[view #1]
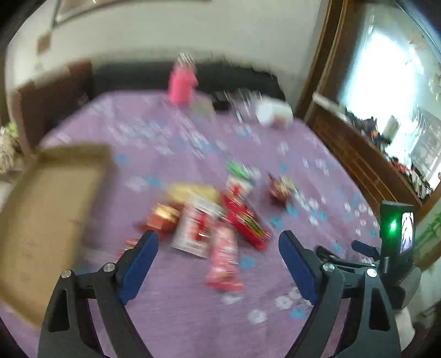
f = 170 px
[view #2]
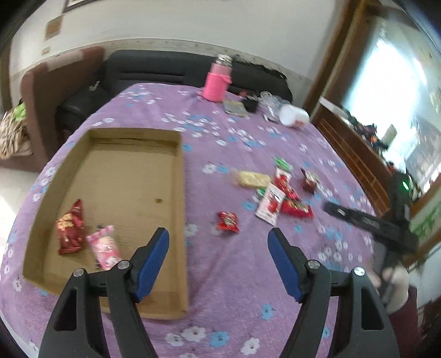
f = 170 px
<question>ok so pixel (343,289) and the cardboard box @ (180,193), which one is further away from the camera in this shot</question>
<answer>the cardboard box @ (180,193)</answer>
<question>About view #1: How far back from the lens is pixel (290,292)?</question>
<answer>17.4 centimeters</answer>
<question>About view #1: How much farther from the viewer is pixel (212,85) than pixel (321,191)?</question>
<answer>94.4 centimeters</answer>
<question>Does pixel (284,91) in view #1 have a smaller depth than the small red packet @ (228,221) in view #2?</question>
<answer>nope</answer>
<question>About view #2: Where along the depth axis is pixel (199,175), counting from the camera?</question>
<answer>30.3 centimeters</answer>
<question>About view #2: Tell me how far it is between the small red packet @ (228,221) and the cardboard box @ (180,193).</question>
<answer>7.7 centimeters</answer>
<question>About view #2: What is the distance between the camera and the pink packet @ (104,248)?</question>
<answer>15.6 centimeters</answer>
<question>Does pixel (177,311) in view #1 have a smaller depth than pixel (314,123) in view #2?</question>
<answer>yep</answer>
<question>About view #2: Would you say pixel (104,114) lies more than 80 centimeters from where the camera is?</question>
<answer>nope</answer>
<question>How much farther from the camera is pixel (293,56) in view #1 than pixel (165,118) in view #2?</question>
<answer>86.9 centimeters</answer>
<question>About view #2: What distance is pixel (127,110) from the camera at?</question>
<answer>39.2 centimeters</answer>
